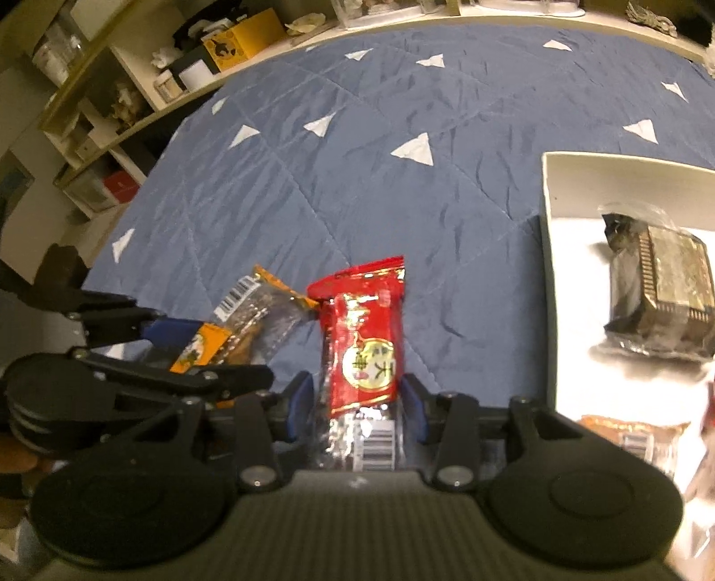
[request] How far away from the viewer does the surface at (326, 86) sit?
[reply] About 310 mm.
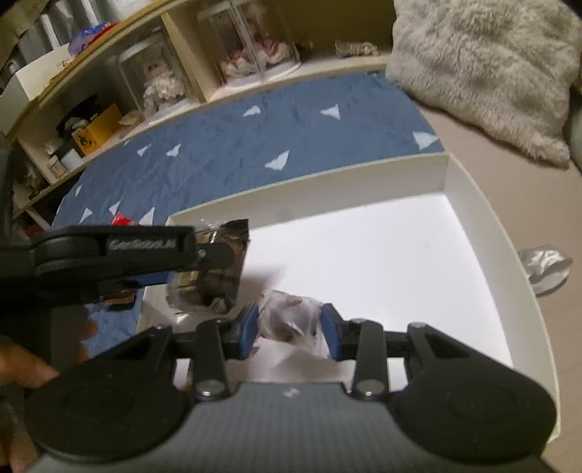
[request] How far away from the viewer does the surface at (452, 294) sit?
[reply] About 200 mm.
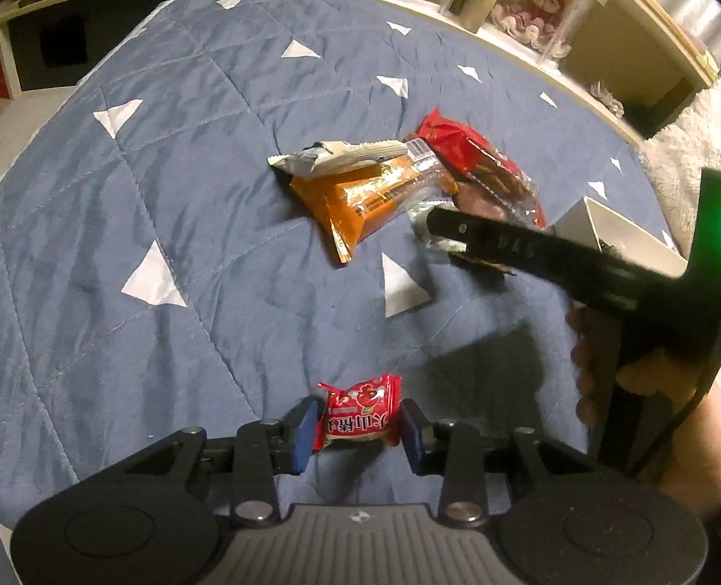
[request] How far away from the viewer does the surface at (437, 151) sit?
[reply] About 275 mm.
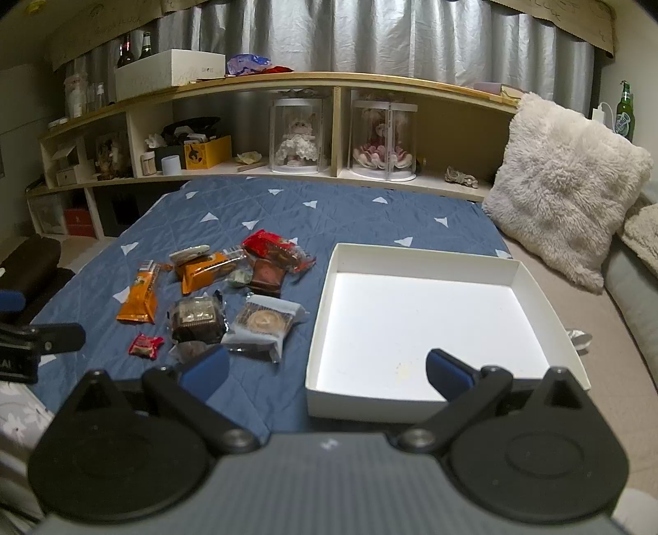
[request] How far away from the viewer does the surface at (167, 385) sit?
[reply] About 74 mm.
